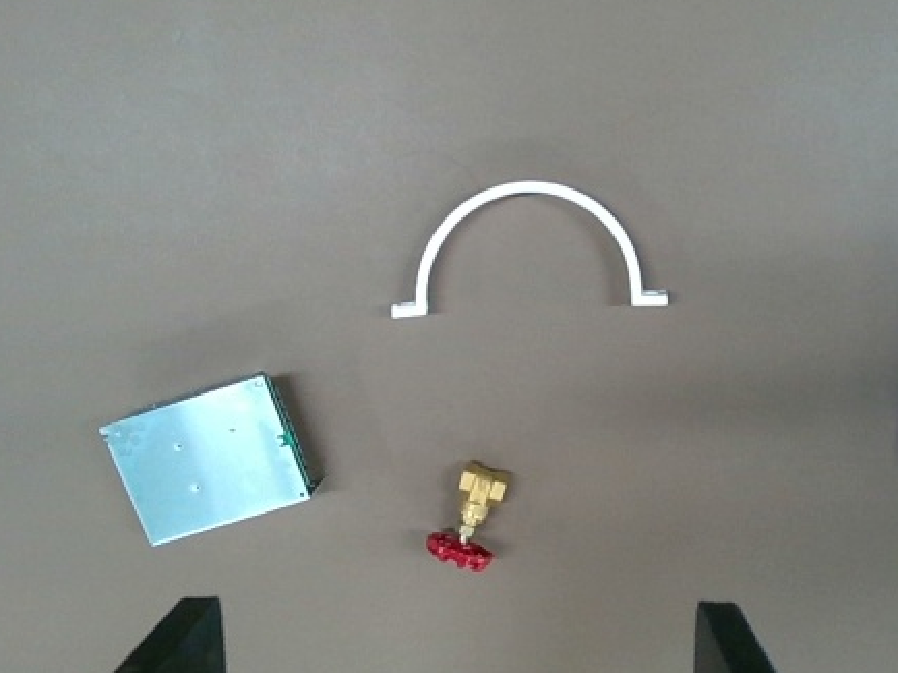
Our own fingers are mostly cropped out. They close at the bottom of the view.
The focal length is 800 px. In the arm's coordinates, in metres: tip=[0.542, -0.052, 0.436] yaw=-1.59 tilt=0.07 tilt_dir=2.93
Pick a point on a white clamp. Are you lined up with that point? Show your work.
White clamp: at (642, 297)
Going straight down, the gripper lands at: (503, 334)
Error right in the image ≈ 0.099 m
Error up in the image ≈ 0.029 m
Image right, in the arm's axes = (cos(yaw), sin(yaw)) = (cos(-1.59), sin(-1.59)) = (-0.019, -1.000)
Image up, in the arm's axes = (-sin(yaw), cos(yaw)) = (1.000, -0.019)
Move = error right × image right + error up × image up = 0.099 × (-0.019, -1.000) + 0.029 × (1.000, -0.019) = (0.027, -0.100) m
Target = tip + move = (0.542, -0.052) + (0.027, -0.100) = (0.569, -0.152) m
Length of the move = √(0.027² + (-0.100)²) = 0.104 m
Lined up (within 0.02 m)? 0.104 ≥ 0.02, so no
